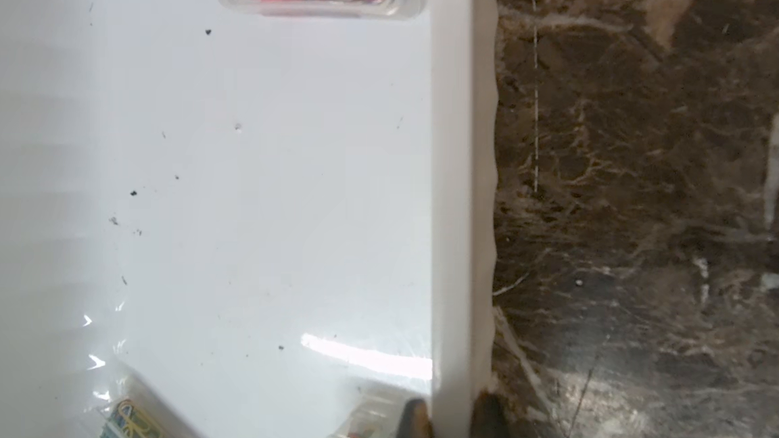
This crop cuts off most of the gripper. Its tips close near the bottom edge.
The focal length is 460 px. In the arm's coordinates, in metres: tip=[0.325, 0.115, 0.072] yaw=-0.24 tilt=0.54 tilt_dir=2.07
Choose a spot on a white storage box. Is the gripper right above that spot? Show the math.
White storage box: pixel (85, 80)
Going straight down, the gripper lands at: (524, 317)
Error right in the picture ≈ -0.182 m
Error up in the picture ≈ 0.077 m
Picture right, in the arm's axes = (cos(yaw), sin(yaw)) = (cos(-0.24), sin(-0.24)) = (0.971, -0.238)
Picture up, in the arm's axes = (-sin(yaw), cos(yaw)) = (0.238, 0.971)
Move = error right * picture right + error up * picture up = -0.182 * (0.971, -0.238) + 0.077 * (0.238, 0.971) = (-0.158, 0.118) m
New position = tip + move = (0.325, 0.115) + (-0.158, 0.118) = (0.167, 0.233) m
Distance to move = sqrt((-0.158)^2 + 0.118^2) = 0.197 m
Lined up (within 0.02 m)? 0.197 >= 0.02, so no
